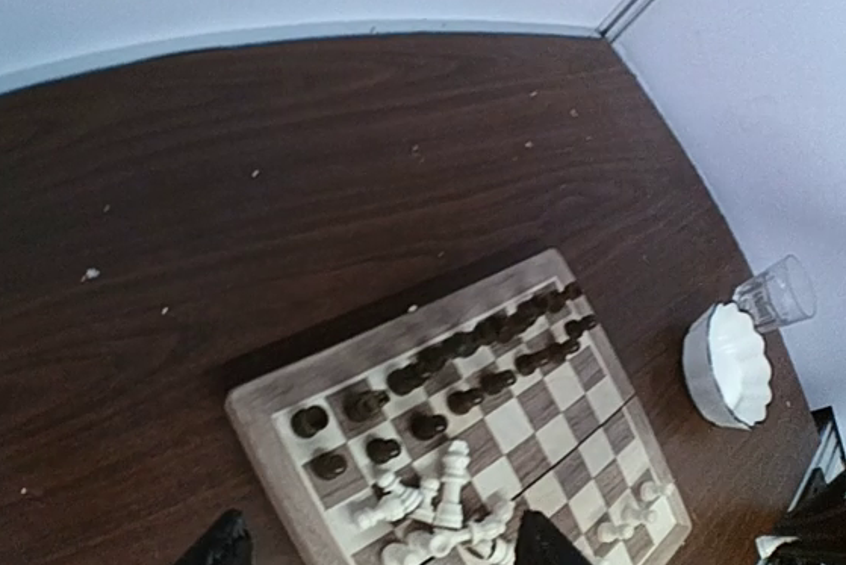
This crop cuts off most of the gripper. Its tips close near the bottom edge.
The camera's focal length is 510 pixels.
The board at pixel (563,444) has a depth from the camera of 339 mm.
The sideways correction needed to align the end effector with the board at pixel (563,444) is 130 mm to the right.
